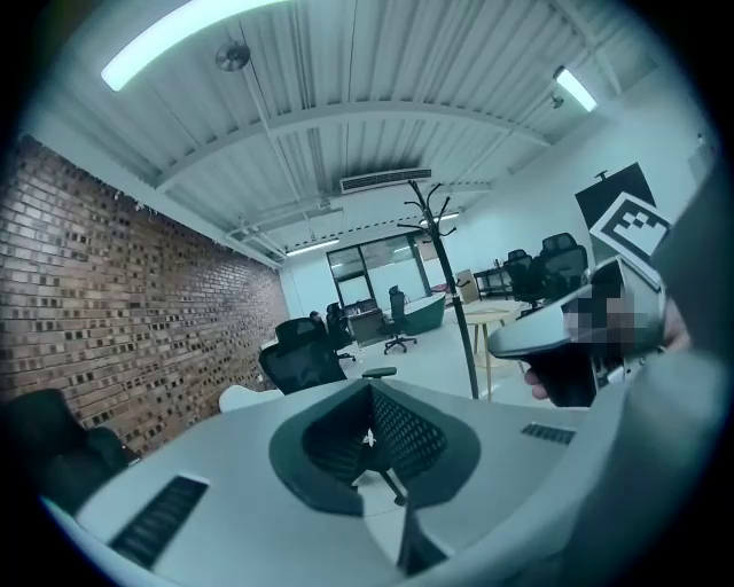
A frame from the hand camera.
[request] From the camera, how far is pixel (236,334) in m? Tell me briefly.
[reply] 2.50 m from the camera.
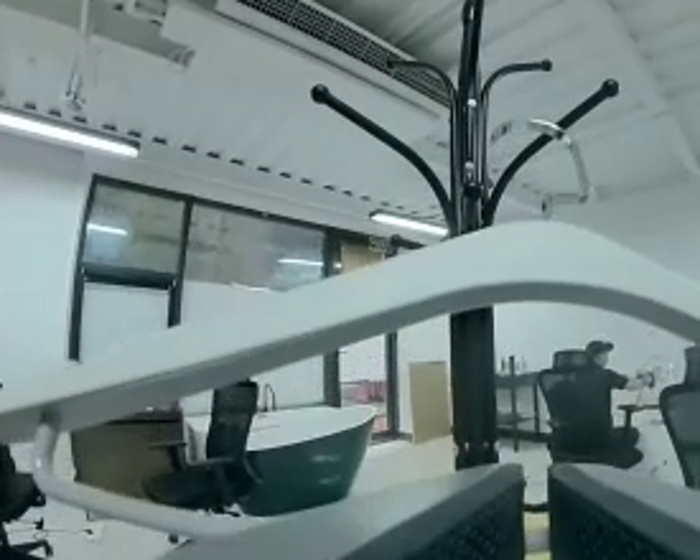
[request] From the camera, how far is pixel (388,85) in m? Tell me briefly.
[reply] 2.65 m from the camera.
